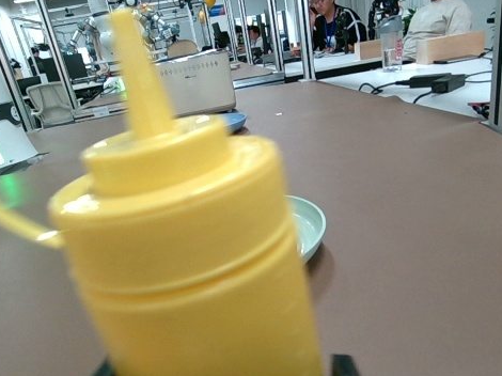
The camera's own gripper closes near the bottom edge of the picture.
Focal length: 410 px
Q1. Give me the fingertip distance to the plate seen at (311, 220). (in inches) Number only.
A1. 10.7

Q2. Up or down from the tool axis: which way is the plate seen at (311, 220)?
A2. up

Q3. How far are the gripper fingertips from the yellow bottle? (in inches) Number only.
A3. 4.0

